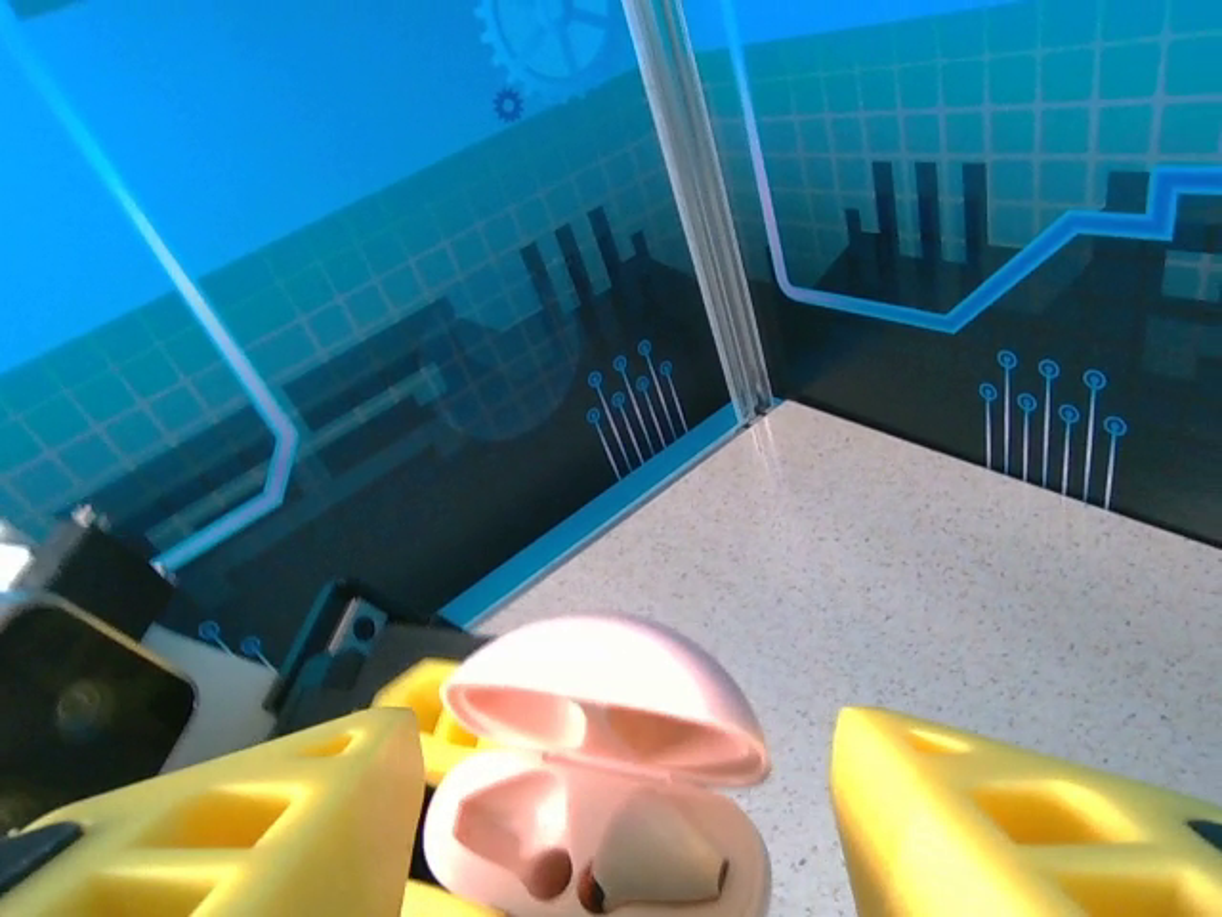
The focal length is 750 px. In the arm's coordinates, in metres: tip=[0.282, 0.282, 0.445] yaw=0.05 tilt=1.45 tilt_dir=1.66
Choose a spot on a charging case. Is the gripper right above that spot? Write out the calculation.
Charging case: at (600, 711)
Spot straight below the gripper: (677, 851)
Gap right in the picture ~ -0.006 m
Gap up in the picture ~ 0.009 m
Picture right, in the arm's axes = (cos(yaw), sin(yaw)) = (cos(0.05), sin(0.05)) = (0.999, 0.050)
Picture up, in the arm's axes = (-sin(yaw), cos(yaw)) = (-0.050, 0.999)
Move = gap right * picture right + gap up * picture up = -0.006 * (0.999, 0.050) + 0.009 * (-0.050, 0.999) = (-0.006, 0.009) m
New position = tip + move = (0.282, 0.282) + (-0.006, 0.009) = (0.276, 0.291) m
Length of the move = sqrt((-0.006)**2 + 0.009**2) = 0.011 m
Lined up (within 0.02 m)? 0.011 < 0.02, so yes
